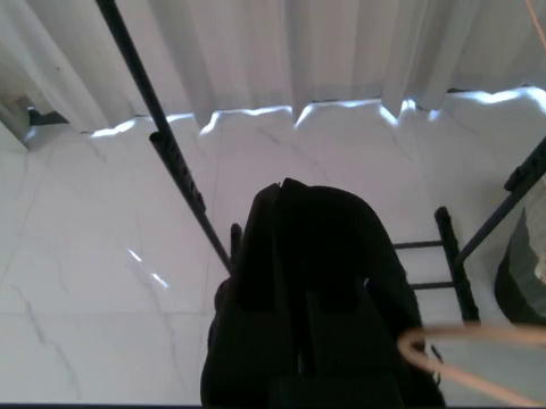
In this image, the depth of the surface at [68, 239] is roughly 137 centimetres.
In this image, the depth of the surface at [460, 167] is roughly 140 centimetres.
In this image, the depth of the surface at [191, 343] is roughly 115 centimetres.
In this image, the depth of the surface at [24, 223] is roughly 141 centimetres.
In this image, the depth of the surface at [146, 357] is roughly 113 centimetres.
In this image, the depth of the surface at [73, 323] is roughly 120 centimetres.
